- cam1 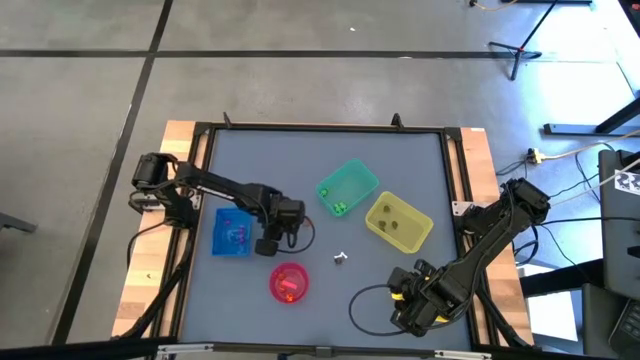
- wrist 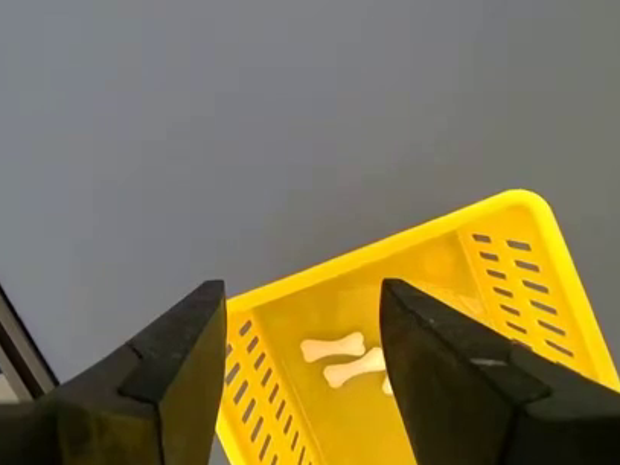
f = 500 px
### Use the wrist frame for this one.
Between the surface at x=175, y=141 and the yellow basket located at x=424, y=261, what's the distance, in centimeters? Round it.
approx. 11 centimeters

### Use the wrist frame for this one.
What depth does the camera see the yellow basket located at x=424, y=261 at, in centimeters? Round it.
approx. 20 centimeters

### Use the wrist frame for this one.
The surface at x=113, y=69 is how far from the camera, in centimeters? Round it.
approx. 19 centimeters

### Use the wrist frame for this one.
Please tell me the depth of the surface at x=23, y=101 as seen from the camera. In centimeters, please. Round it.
approx. 20 centimeters

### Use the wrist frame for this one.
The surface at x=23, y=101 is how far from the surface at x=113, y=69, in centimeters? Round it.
approx. 4 centimeters

